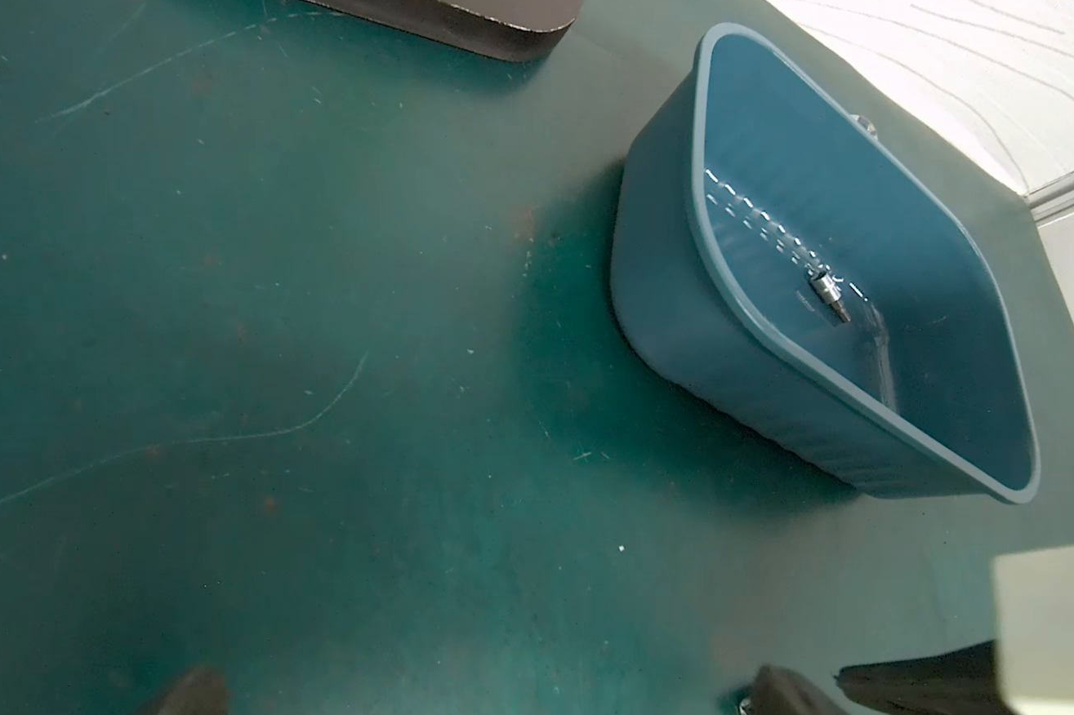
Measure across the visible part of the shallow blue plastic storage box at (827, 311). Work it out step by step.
Real size ≈ 23.8 cm
Edges: (637, 137), (1030, 497)
Size in pixels = √((1030 − 637)² + (497 − 137)²) = 533 px
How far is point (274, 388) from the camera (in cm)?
16.5
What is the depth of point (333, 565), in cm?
15.9
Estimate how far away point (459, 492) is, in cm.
18.5
